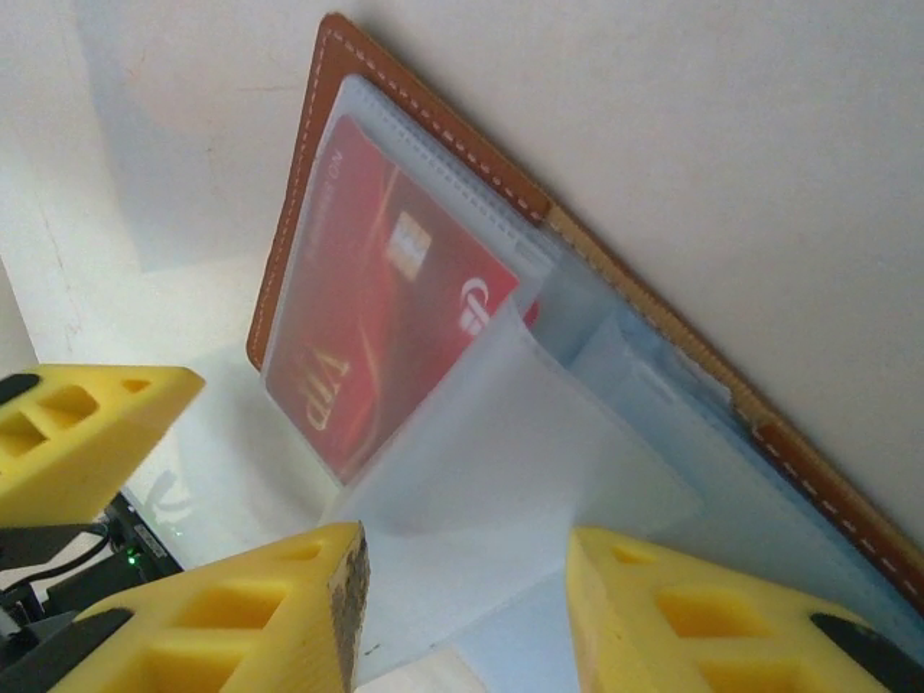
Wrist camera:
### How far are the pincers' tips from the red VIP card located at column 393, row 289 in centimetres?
4.9

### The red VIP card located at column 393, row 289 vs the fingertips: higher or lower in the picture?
higher

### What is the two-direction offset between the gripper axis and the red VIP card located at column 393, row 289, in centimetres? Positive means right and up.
-1.4, 3.3

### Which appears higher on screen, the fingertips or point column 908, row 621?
the fingertips

